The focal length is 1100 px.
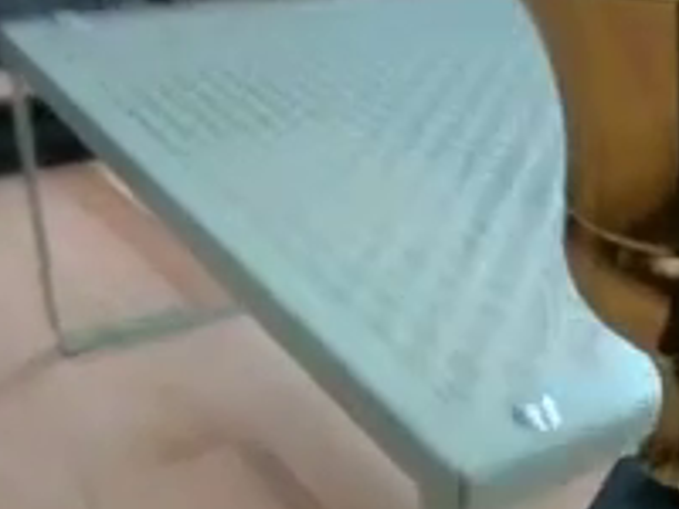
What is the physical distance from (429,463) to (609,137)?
0.13 meters

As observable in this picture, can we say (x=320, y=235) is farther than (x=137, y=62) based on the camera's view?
No

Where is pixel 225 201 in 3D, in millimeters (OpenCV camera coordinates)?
(-28, -13, 305)

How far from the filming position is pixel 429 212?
299 mm

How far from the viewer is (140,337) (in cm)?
50.9

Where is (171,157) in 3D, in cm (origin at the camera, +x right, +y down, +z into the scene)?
(-4.5, -2.7, 33.5)

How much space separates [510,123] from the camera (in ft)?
1.18

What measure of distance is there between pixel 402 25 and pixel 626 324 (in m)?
0.38

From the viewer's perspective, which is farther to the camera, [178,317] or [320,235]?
[178,317]

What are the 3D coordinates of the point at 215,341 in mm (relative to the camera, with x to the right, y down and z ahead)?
(-51, 38, 504)

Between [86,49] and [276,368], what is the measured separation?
5.71 inches

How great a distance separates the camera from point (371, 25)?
1.500 feet

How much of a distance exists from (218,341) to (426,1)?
17.2 centimetres

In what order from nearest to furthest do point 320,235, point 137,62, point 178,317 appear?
point 320,235, point 137,62, point 178,317

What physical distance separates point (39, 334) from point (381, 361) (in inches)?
12.38

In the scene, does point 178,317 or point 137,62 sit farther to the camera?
point 178,317

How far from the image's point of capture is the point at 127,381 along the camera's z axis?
0.48 m

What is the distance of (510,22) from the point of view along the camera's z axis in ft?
1.54

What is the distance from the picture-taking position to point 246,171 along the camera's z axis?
32.4 centimetres

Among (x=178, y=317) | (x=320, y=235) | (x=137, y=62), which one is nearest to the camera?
(x=320, y=235)

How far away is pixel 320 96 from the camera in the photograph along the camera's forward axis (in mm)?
381

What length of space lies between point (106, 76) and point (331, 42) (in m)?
0.08

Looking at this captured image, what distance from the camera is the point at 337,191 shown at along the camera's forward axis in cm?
31.1
